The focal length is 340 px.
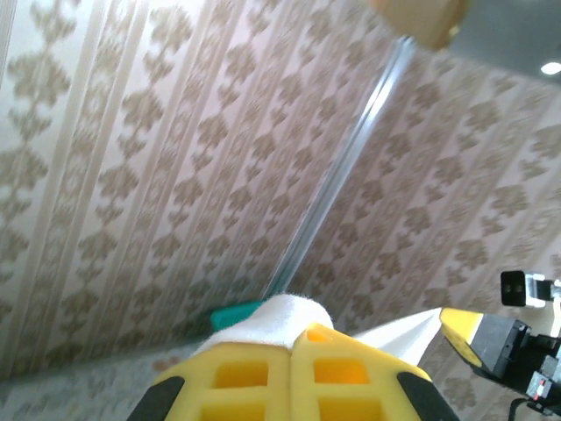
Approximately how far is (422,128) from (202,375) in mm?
874

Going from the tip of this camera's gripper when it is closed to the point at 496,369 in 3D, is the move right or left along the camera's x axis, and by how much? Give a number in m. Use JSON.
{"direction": "right", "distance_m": 0.212}

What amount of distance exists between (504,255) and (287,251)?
0.560 meters

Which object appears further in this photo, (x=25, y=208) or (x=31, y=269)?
(x=31, y=269)

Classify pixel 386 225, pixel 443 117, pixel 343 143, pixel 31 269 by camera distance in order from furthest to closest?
pixel 343 143
pixel 386 225
pixel 443 117
pixel 31 269

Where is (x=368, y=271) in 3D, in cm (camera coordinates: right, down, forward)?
(22.3, 15.8, 89.5)

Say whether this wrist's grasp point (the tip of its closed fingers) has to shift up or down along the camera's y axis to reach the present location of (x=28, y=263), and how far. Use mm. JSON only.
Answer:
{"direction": "down", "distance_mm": 54}

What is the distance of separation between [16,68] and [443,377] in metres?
0.929

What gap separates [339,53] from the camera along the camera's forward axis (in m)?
0.759

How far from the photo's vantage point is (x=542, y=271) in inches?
25.99

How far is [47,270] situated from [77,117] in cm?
28.1

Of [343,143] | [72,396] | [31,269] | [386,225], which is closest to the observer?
[31,269]

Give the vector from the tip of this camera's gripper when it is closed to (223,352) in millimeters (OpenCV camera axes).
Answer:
(-15, -4, -21)

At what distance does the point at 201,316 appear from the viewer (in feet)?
3.102

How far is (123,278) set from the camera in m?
0.708

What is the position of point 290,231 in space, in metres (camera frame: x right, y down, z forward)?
(0.021, 0.061, 1.001)

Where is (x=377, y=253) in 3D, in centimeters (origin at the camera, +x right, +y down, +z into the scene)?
(24.3, 11.1, 88.5)

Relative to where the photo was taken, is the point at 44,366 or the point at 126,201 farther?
the point at 44,366

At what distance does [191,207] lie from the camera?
28.54 inches

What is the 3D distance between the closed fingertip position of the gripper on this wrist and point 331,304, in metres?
0.904

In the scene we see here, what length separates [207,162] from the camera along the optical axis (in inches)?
27.14

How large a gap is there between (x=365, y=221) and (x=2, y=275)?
772 mm

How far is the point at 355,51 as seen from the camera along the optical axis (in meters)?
0.783

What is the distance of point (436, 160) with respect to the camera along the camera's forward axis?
0.805 metres

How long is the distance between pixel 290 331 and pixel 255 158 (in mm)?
703

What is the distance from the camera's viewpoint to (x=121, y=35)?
1.575ft

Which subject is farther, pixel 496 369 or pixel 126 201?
pixel 126 201
